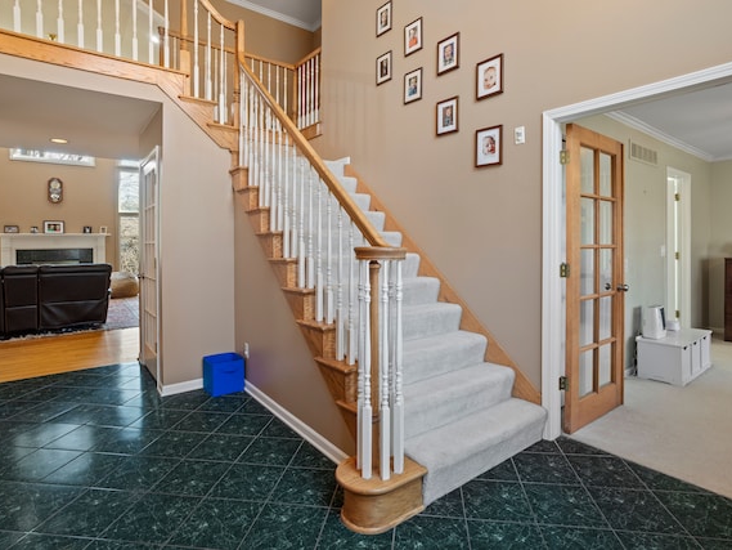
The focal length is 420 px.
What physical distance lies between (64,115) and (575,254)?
4121 millimetres

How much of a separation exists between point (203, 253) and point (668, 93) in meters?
3.35

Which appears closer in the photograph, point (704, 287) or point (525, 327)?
point (525, 327)

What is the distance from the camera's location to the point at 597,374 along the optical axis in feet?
9.45

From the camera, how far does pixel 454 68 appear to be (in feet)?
10.0

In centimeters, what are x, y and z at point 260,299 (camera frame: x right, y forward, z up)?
(-82, 326, -19)

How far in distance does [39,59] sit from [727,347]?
7312 millimetres

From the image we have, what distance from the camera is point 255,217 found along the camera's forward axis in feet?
10.7

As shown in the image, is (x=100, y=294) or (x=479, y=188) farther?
(x=100, y=294)

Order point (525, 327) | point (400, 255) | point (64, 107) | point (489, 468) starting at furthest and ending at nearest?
point (64, 107) → point (525, 327) → point (489, 468) → point (400, 255)

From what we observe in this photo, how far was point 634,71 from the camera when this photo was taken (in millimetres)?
2096

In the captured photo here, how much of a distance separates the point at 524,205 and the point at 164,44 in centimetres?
325

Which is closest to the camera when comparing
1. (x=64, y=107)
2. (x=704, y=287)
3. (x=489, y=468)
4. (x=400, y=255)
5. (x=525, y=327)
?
(x=400, y=255)

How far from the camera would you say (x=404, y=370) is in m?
2.43

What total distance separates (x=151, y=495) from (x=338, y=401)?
0.99m

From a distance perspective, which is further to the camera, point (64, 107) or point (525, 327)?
point (64, 107)

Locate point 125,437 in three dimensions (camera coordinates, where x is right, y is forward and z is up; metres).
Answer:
(-1.51, 2.65, -1.02)

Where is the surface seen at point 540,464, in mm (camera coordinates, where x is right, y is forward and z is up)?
(962, 2267, -1038)

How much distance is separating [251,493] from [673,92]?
9.22 ft

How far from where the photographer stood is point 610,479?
211 cm

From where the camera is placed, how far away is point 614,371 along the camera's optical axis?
308 centimetres

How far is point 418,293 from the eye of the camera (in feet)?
9.89

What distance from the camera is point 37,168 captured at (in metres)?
9.83
